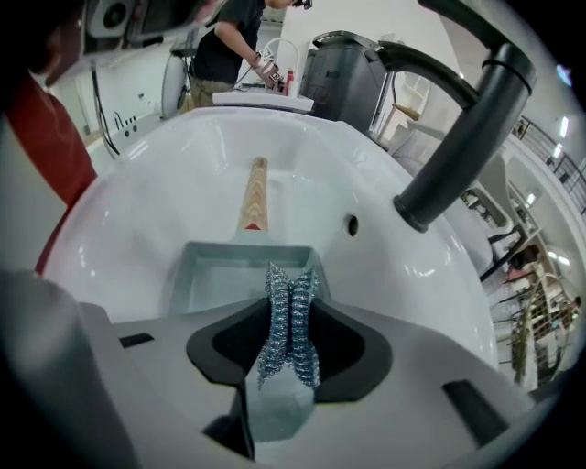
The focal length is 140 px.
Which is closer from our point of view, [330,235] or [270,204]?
[330,235]

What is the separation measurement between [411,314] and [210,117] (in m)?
0.395

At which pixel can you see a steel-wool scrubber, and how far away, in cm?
(288,321), 9.4 cm

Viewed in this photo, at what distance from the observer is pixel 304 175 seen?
25.2 cm

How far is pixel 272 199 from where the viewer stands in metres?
0.249

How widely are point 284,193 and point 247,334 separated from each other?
23.3cm

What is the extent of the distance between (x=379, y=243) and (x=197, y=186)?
273mm

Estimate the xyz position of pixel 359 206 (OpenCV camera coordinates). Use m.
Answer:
(0.063, -0.027, 0.124)

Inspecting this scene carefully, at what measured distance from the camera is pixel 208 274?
0.156m

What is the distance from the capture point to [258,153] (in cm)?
25.9

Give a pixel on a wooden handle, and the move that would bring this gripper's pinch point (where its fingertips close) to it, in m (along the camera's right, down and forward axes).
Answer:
(254, 194), offset (-0.047, -0.108, 0.076)

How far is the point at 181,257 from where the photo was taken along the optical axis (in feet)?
0.445

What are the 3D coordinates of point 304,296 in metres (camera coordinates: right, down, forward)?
(0.008, 0.047, 0.099)

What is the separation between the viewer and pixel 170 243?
0.478ft

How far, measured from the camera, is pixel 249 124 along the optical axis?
0.728 ft

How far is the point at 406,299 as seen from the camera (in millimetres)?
75

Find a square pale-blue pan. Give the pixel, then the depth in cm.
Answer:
(224, 279), 15.8 cm

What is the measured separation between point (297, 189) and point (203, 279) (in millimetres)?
221

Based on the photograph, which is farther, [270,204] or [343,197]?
[270,204]

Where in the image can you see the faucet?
(462, 119)

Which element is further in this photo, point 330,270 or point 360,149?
point 360,149
